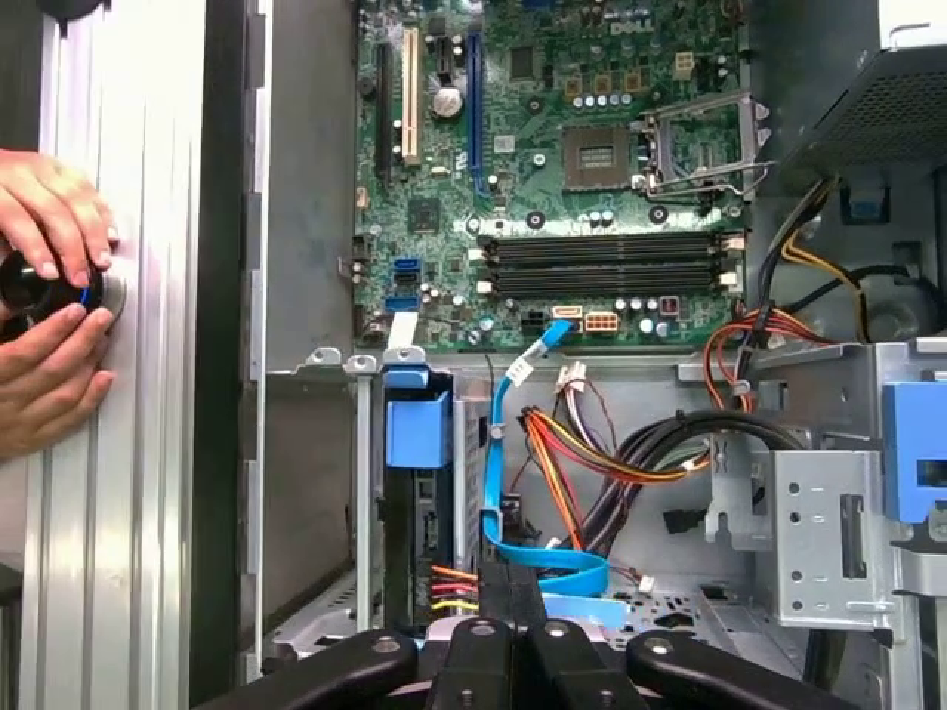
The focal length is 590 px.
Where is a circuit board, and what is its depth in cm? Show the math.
Pixel: (530, 193)
Endpoints: (358, 176), (743, 176)
Apparent size = 743 - 358 = 385 px
Real size: about 23.9 cm
Distance = focal length * real size / apparent size = 590 * 23.9 / 385 = 36.6 cm
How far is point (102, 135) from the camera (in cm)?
44.6
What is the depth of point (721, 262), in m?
0.33
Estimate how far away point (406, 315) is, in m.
0.32
